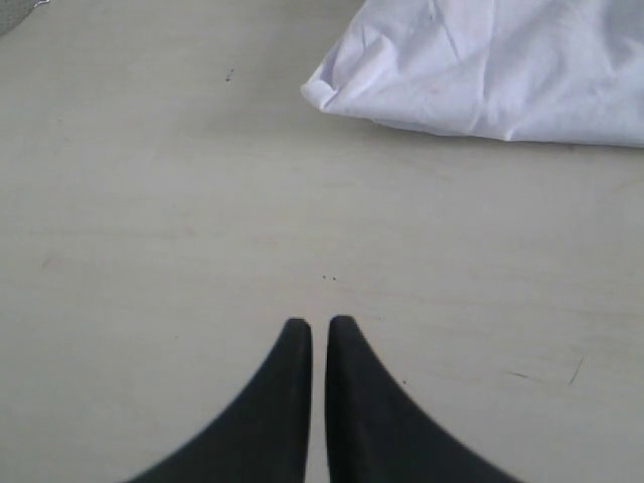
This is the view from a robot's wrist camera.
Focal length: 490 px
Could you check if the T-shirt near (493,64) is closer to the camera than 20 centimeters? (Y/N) N
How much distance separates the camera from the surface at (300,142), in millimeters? Around 359 millimeters.
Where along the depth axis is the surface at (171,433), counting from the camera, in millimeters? Its depth is about 311 millimeters.
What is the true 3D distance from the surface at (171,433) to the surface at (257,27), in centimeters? About 31.5 centimeters, straight-line.
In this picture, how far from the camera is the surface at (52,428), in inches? About 13.5 inches.
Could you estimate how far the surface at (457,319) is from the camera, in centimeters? Depth: 27.7 centimeters.
